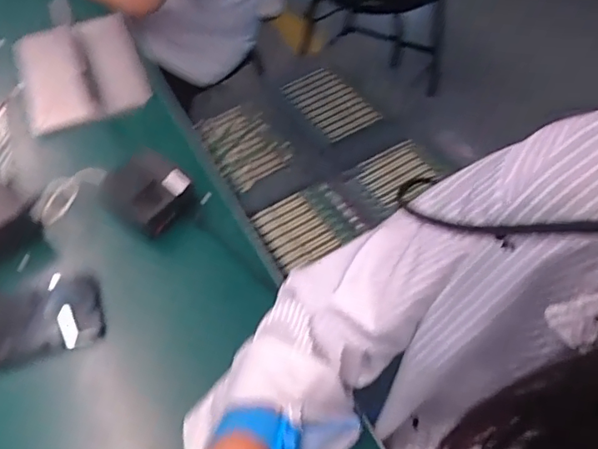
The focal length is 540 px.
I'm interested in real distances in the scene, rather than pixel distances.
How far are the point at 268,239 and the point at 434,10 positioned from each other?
0.855 metres

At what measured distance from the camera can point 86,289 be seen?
501mm

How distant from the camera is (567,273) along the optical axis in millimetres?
256

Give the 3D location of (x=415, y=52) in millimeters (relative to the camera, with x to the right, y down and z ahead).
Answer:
(335, -498, 1581)

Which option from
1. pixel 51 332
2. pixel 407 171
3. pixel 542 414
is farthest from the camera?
pixel 407 171

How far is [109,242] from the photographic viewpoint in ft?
1.686

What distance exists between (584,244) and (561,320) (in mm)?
38

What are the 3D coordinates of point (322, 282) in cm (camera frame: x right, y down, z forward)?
(1.6, 4.2, 38.7)

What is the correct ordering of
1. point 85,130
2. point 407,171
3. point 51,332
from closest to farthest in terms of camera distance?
point 51,332 < point 85,130 < point 407,171

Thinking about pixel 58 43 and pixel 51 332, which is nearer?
pixel 51 332

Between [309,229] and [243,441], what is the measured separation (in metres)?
0.604

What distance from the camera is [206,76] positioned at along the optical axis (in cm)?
110.3

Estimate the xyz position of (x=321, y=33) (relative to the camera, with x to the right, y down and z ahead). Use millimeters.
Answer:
(65, -570, 1616)

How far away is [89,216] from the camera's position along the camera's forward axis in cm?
52.2

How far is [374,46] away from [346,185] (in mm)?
839

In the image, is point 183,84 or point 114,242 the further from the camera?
point 183,84

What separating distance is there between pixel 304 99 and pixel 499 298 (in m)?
0.855

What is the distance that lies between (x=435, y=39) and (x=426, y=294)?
1349 millimetres

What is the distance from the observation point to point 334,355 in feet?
1.235

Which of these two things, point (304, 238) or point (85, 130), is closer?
point (85, 130)

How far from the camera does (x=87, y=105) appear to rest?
24.06 inches

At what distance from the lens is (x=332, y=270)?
396mm

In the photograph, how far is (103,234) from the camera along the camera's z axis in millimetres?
516
